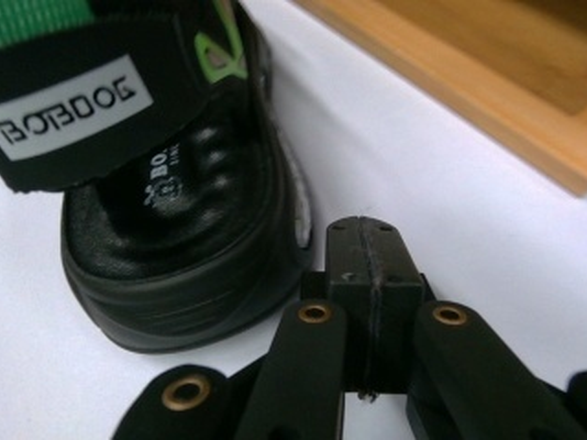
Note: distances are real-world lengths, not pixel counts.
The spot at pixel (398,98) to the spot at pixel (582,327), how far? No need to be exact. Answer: ~11 cm
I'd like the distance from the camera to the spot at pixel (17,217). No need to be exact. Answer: ~16 cm
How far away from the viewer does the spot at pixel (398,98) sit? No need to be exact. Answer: ~17 cm
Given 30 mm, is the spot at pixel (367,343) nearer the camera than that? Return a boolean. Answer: false
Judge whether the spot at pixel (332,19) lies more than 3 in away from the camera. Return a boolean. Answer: true
